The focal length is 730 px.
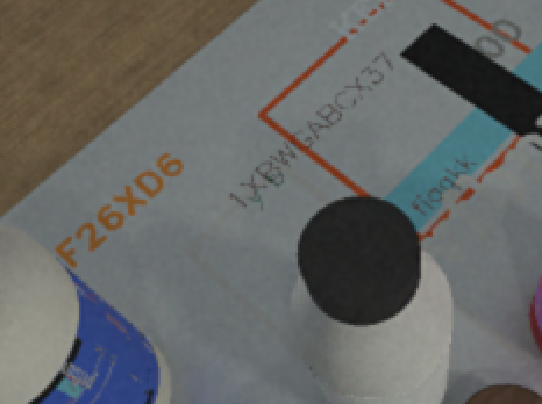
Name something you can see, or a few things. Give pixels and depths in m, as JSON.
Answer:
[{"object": "bottle", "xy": [373, 328], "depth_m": 0.182}]

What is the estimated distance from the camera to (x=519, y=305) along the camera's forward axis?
29.2cm

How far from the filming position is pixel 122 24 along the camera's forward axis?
1537 millimetres

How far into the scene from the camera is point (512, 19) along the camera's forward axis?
0.362m

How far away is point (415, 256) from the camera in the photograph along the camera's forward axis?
0.170 meters

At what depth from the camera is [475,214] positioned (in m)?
0.315

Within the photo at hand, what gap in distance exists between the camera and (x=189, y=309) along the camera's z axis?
321 millimetres
